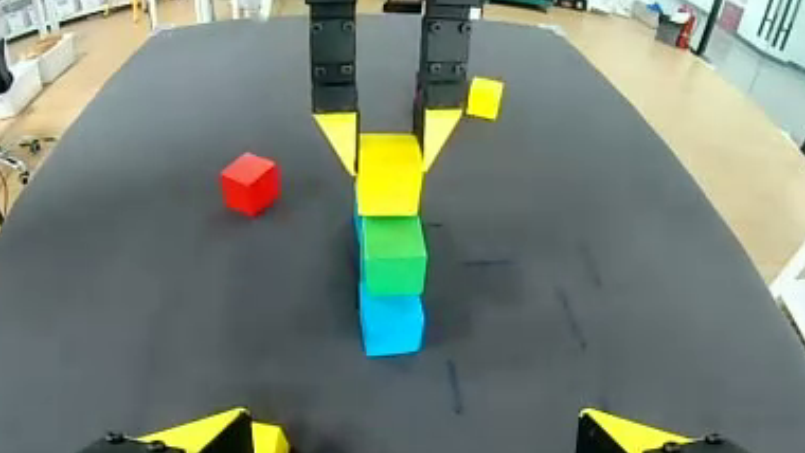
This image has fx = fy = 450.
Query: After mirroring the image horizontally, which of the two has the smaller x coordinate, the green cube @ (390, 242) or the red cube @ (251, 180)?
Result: The green cube.
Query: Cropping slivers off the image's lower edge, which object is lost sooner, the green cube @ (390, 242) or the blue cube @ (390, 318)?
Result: The blue cube.
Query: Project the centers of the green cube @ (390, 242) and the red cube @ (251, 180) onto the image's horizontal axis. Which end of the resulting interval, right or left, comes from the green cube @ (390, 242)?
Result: Right.
